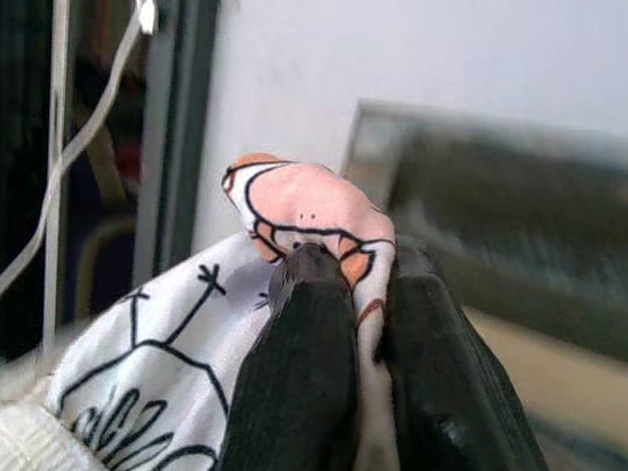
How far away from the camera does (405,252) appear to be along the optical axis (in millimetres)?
81

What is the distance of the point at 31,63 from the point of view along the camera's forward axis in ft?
3.46

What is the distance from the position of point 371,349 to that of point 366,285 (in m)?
0.01

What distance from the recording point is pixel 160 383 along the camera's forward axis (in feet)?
0.32

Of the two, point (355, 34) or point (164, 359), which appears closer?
point (164, 359)

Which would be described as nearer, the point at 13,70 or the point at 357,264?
the point at 357,264

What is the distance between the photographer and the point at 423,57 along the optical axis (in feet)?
1.85

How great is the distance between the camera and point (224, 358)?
0.334ft

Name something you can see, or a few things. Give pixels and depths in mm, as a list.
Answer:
- printed cloth [133,418]: 94 mm

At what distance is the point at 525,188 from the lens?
37.1 cm

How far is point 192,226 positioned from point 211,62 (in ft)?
0.89

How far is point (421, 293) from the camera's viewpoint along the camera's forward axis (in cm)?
6.9

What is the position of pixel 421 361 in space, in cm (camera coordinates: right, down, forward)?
(1.4, 1.6, 6.0)

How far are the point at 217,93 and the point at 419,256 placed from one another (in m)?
0.71

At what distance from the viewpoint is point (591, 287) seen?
1.140 feet

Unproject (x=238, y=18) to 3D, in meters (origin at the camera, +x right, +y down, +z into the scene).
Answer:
(-0.115, -0.327, 0.693)

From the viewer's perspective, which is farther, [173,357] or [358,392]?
[173,357]
